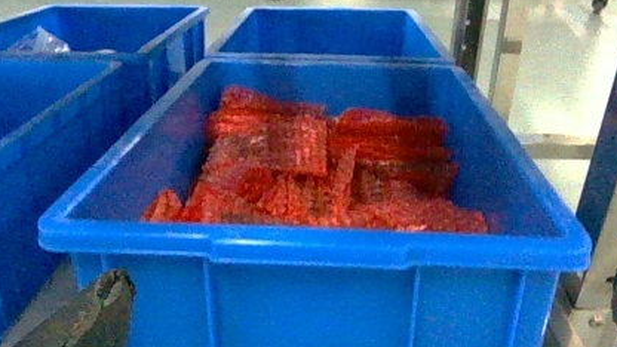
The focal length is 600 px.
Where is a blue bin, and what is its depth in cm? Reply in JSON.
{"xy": [273, 321], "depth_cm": 38.8}
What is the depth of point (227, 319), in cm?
39.0
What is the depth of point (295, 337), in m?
0.392
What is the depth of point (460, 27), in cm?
106.6
